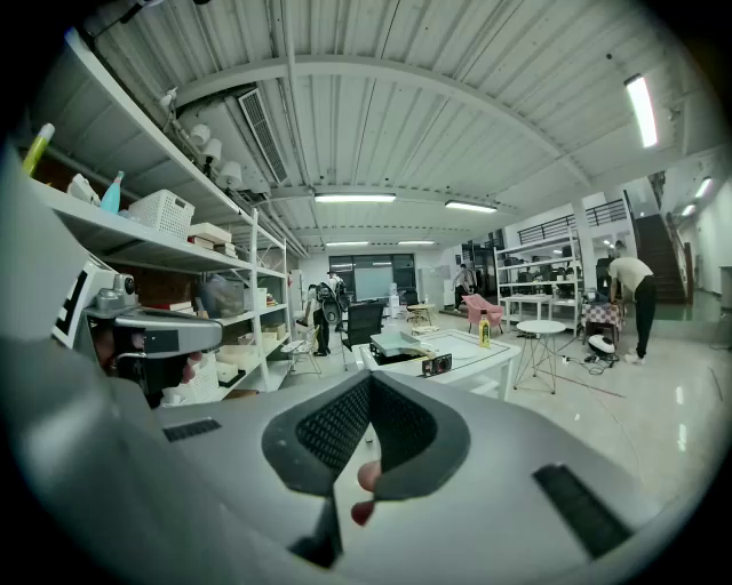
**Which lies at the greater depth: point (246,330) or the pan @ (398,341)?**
I'd go with point (246,330).

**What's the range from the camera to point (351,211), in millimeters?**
Point (351,211) sits about 3607 millimeters away.

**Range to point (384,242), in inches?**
I'd estimate 198.2 inches.

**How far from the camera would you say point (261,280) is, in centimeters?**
Point (261,280) sits about 236.7 centimeters away.

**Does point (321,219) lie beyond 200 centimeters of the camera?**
yes

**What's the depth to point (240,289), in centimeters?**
About 107.8 centimeters from the camera.

